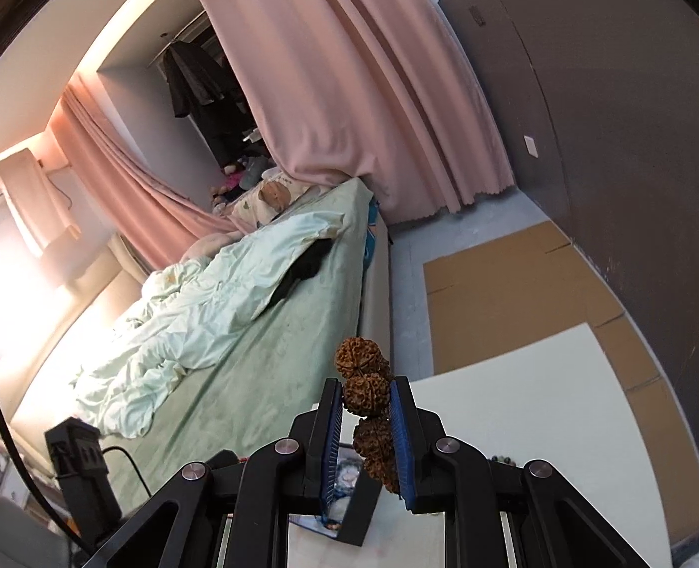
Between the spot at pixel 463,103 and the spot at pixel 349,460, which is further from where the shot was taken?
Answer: spot at pixel 463,103
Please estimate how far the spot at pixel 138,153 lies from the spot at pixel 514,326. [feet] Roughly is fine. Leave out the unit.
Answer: 8
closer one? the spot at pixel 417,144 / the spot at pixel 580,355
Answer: spot at pixel 580,355
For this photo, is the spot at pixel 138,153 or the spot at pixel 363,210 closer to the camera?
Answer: spot at pixel 363,210
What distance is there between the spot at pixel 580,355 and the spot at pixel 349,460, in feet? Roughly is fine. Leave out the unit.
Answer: 1
